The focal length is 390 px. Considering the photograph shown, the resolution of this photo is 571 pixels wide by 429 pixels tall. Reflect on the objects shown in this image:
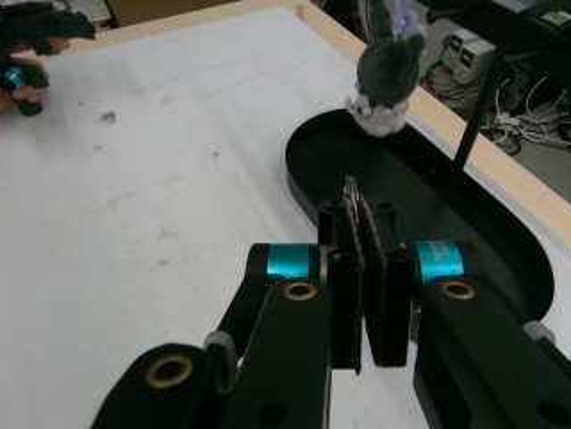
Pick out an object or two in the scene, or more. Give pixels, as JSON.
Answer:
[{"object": "thin ring", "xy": [350, 193]}]

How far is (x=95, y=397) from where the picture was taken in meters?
0.29

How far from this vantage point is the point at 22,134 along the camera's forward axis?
479 millimetres

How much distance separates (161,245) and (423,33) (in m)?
0.30

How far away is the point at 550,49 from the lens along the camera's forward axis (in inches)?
8.94

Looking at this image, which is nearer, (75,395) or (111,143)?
(75,395)

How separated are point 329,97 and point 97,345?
15.09 inches

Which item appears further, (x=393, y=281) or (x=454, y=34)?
(x=454, y=34)

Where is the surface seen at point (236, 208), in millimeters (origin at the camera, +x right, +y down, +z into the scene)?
(-49, -6, 397)

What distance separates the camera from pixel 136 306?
336 mm

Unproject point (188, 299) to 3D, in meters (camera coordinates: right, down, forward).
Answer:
(-0.082, 0.072, 0.337)

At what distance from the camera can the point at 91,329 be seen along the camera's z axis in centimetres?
32.5

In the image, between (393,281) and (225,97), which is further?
(225,97)

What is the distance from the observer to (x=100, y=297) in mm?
343

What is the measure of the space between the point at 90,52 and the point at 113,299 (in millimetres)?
423

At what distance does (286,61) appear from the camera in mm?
563

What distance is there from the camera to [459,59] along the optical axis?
1610mm

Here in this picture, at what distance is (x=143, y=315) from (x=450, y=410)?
1.007ft
